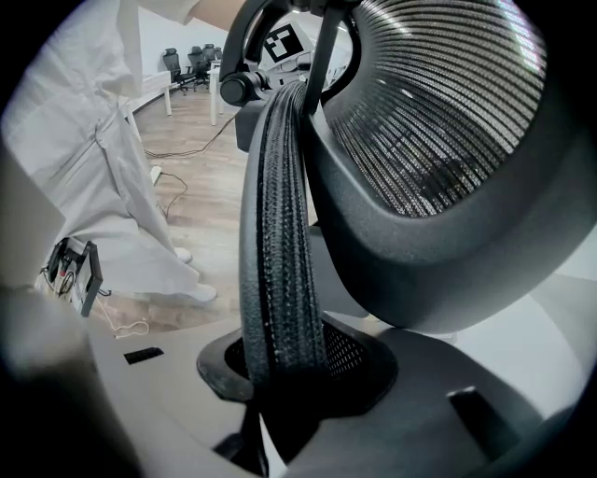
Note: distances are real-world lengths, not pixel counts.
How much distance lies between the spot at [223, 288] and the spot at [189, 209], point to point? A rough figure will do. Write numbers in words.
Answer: Six hundred fifty-three millimetres
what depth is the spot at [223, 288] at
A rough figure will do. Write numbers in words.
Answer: Eight hundred millimetres
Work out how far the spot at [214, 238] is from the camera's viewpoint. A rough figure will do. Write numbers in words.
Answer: Nine hundred five millimetres
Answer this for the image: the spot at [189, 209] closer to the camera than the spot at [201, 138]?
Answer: Yes
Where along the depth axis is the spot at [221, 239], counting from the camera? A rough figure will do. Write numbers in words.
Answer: Nine hundred twenty millimetres
